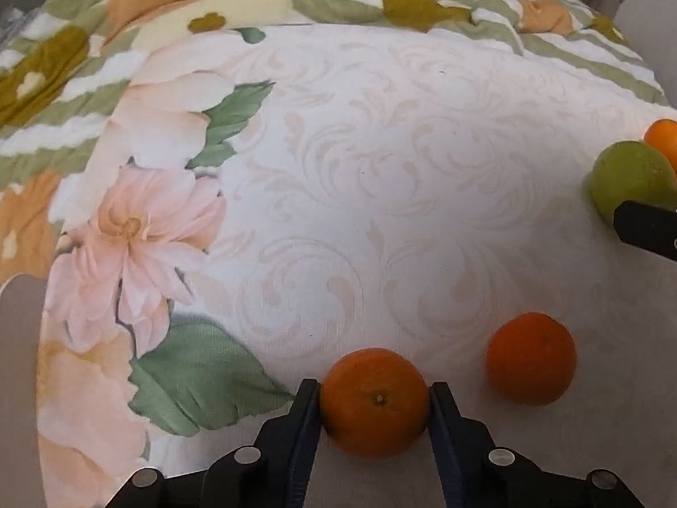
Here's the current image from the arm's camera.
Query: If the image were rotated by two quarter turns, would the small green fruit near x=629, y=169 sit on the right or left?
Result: Left
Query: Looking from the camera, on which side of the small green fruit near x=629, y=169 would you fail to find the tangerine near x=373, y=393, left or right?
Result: Right
